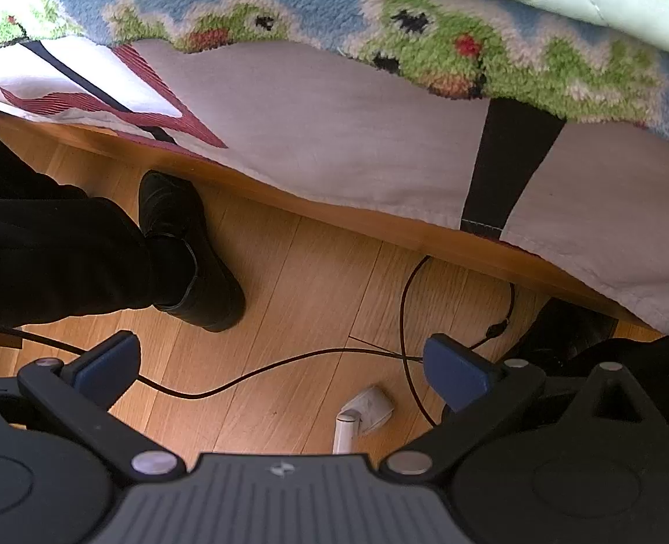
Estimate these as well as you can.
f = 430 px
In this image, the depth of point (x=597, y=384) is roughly 0.075 m.
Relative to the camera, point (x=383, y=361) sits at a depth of 0.735 m.
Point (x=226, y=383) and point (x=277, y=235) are 0.308 m apart.
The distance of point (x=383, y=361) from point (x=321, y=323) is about 0.131 m.
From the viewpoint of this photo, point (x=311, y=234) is 0.783 m away.
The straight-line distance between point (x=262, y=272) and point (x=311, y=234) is 0.120 m.
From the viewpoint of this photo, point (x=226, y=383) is 0.792 m away.
